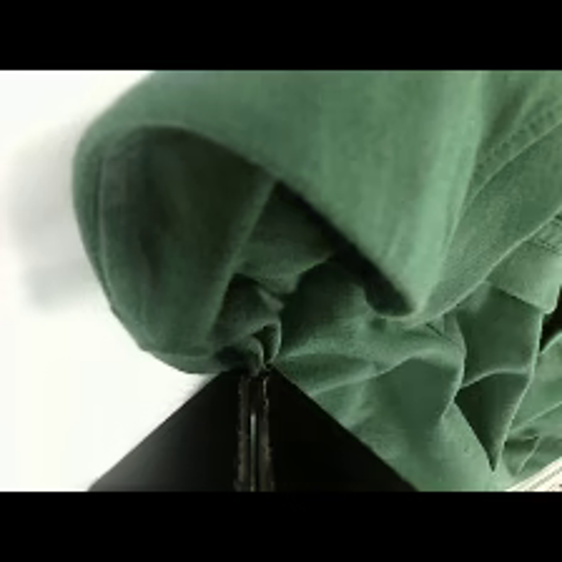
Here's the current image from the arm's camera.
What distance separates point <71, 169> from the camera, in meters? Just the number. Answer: 0.109
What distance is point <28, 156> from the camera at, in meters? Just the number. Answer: 0.103
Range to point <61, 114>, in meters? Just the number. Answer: 0.102
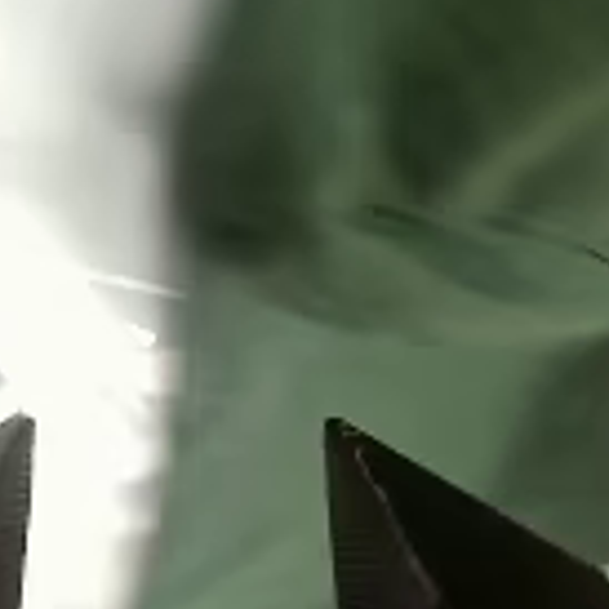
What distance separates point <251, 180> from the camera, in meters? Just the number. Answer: 0.183
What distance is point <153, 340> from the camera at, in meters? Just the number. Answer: 0.196
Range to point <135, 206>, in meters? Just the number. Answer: 0.172
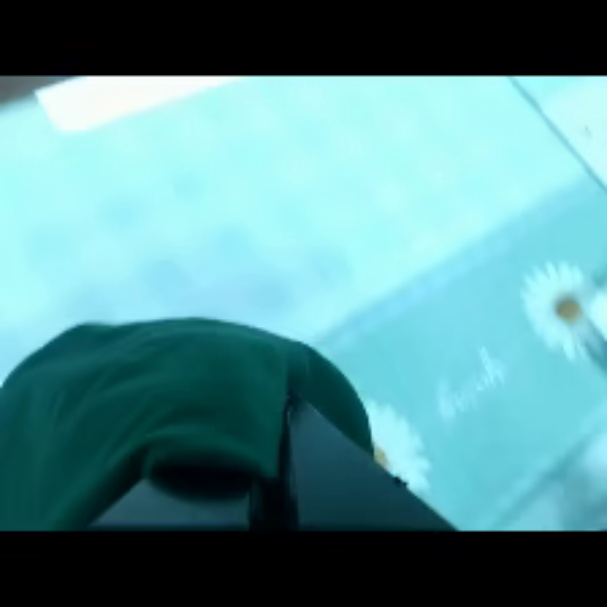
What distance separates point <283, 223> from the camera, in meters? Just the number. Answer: 0.672
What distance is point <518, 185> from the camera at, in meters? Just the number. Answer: 0.770
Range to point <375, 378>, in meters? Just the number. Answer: 0.634
